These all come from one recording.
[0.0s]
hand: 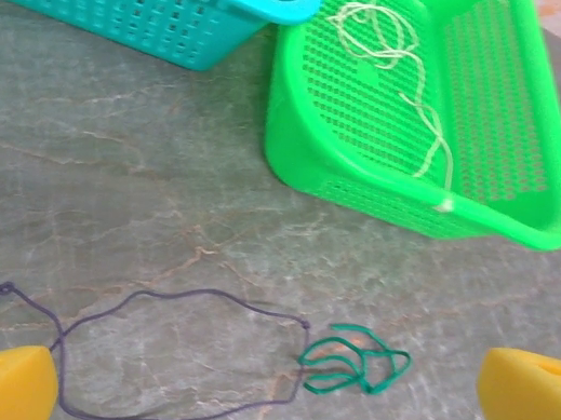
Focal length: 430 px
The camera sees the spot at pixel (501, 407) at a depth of 8.9 cm.
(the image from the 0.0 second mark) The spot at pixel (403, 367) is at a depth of 32.0 cm.
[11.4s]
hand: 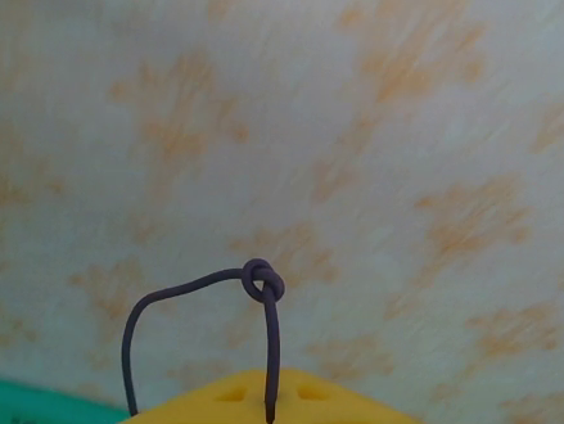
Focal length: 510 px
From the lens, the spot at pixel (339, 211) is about 23.9 cm away.
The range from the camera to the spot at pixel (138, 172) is 22.7 cm.
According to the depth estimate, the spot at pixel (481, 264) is 26.0 cm from the camera.
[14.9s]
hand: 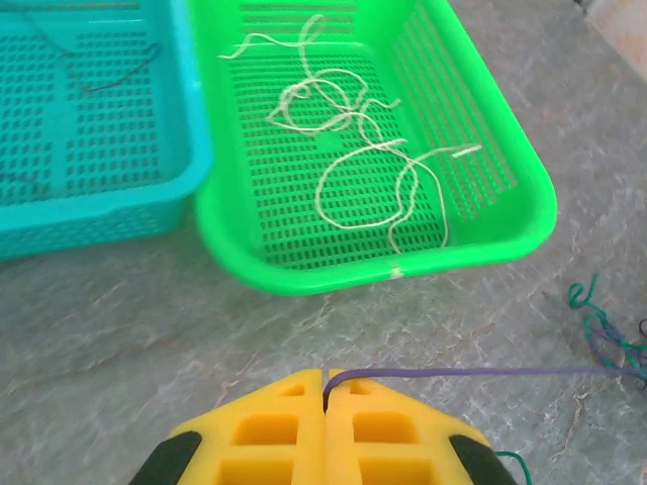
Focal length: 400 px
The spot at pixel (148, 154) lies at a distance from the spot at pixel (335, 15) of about 27.1 cm.
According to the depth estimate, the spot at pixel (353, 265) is 24.7 cm from the camera.
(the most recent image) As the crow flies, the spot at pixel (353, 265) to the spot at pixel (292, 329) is 10.1 cm.
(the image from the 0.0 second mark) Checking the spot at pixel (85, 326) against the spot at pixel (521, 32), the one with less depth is the spot at pixel (85, 326).
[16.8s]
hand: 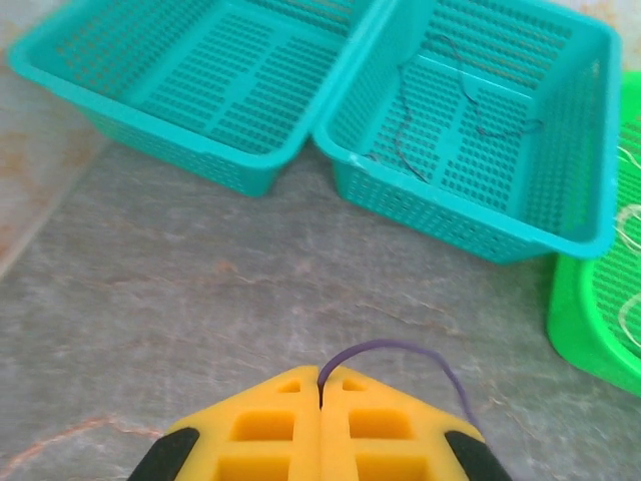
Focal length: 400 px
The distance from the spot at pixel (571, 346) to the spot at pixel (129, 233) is 42.0 cm.
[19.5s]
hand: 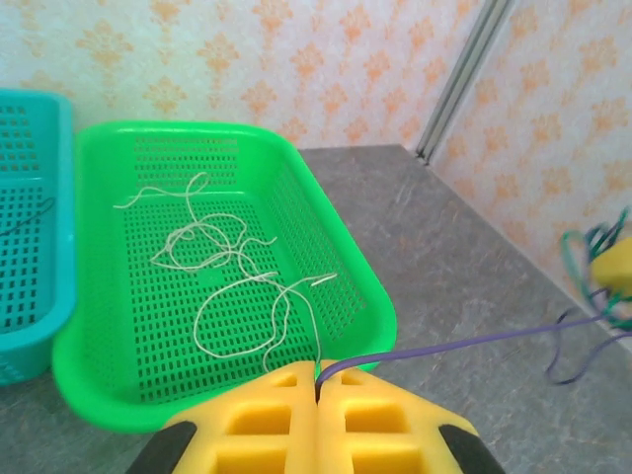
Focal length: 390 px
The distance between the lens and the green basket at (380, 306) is 35.1 cm.
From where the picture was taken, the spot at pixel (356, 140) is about 77.8 cm away.
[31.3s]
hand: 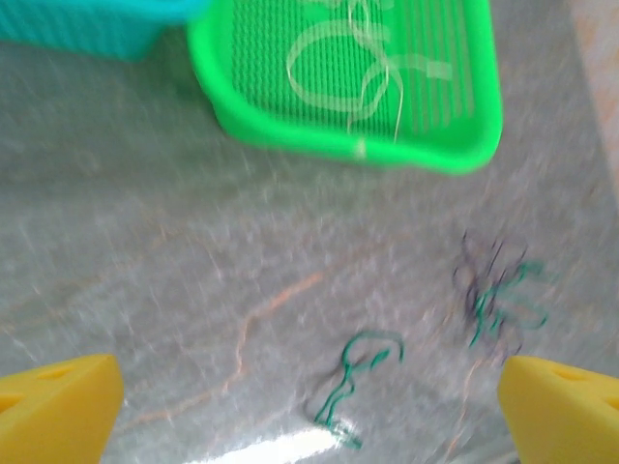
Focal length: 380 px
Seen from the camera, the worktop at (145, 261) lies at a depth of 27.7 cm.
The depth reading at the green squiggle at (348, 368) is 32.9 cm.
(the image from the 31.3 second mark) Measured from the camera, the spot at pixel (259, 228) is 32.0 cm away.
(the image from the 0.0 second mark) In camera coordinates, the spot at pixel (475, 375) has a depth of 35.4 cm.
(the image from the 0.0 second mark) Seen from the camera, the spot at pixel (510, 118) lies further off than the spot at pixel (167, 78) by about 8.7 cm.
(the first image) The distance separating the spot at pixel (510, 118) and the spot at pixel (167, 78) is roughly 30.3 cm.
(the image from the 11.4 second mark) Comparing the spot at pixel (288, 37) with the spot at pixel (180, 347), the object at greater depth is the spot at pixel (180, 347).
